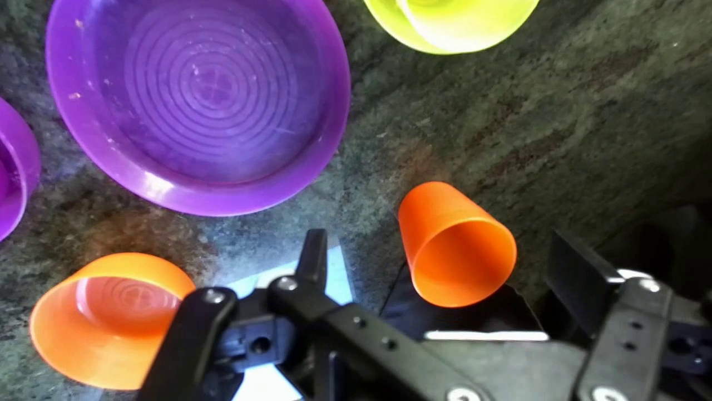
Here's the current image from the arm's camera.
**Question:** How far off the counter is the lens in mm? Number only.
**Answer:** 303

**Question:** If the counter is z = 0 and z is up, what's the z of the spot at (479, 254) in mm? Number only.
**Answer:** 56

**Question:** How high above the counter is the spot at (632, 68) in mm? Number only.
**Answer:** 0

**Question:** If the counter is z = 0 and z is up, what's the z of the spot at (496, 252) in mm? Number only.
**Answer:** 70

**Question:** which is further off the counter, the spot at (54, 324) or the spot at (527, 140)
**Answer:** spot at (54, 324)

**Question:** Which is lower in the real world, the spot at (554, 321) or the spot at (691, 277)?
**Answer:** spot at (554, 321)

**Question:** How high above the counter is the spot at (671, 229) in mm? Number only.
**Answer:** 18

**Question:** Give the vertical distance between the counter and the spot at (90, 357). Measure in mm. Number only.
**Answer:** 30

